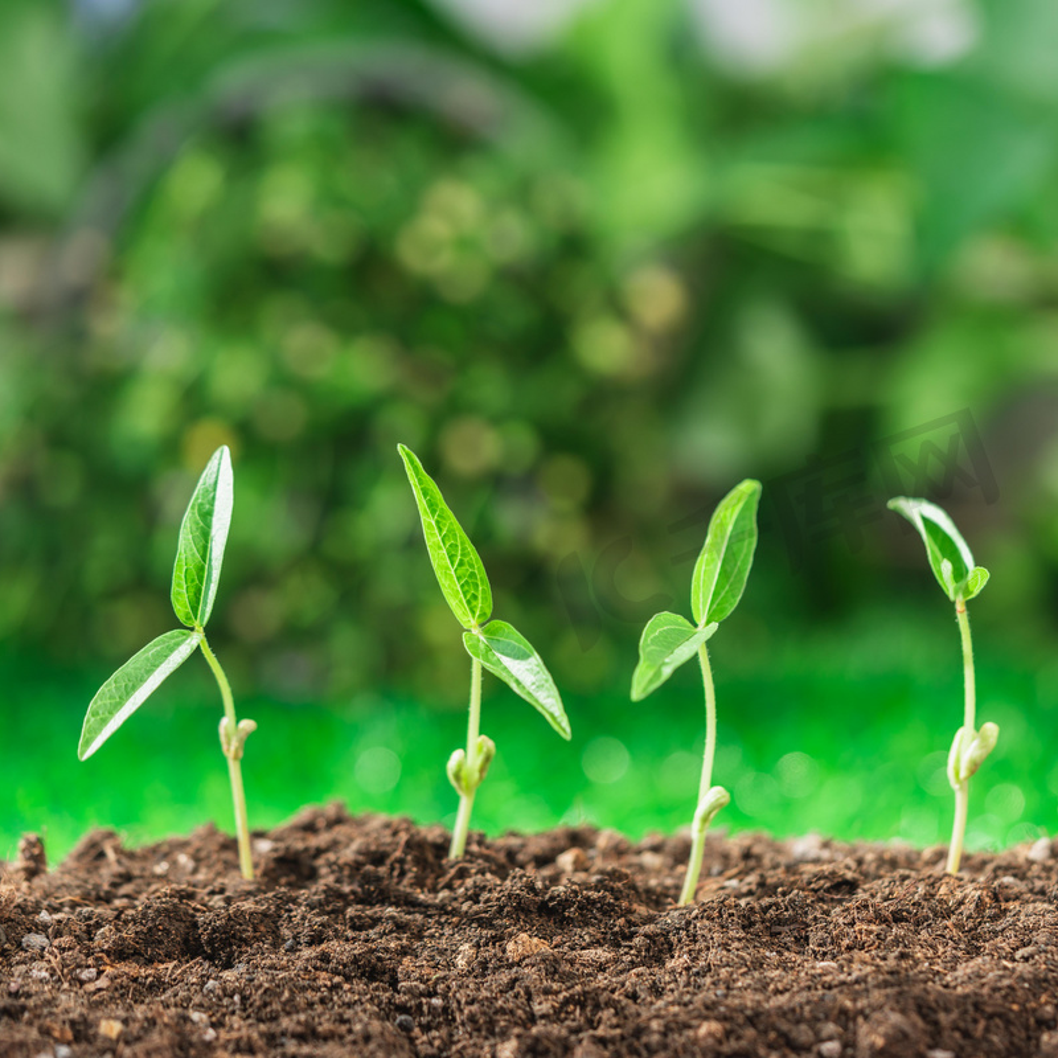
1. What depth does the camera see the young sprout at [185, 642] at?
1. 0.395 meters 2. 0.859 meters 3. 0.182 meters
1. 0.395 meters
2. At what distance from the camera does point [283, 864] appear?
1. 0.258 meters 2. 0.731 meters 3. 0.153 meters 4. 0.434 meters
4. 0.434 meters
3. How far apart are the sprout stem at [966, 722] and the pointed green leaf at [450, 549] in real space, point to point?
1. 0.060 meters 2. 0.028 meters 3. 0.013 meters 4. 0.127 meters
4. 0.127 meters
